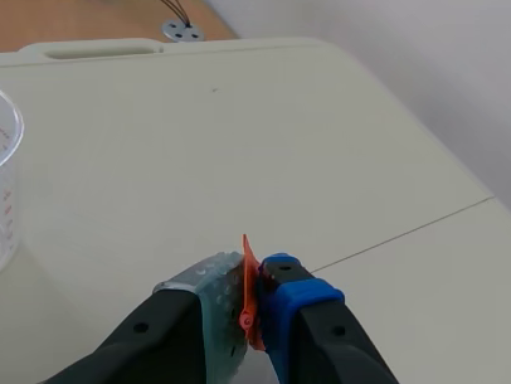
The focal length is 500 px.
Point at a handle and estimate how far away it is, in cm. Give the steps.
Pixel: (127, 47)
Endpoints: (24, 53), (162, 44)
Apparent size = √((162 - 24)² + (53 - 44)²) = 138 px
Actual size ≈ 12.0 cm
Depth = focal length × actual size / apparent size = 500 × 12.0 / 138 = 43.5 cm
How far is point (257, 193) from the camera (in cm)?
37.1
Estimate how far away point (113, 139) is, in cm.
35.8
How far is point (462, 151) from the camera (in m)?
0.642
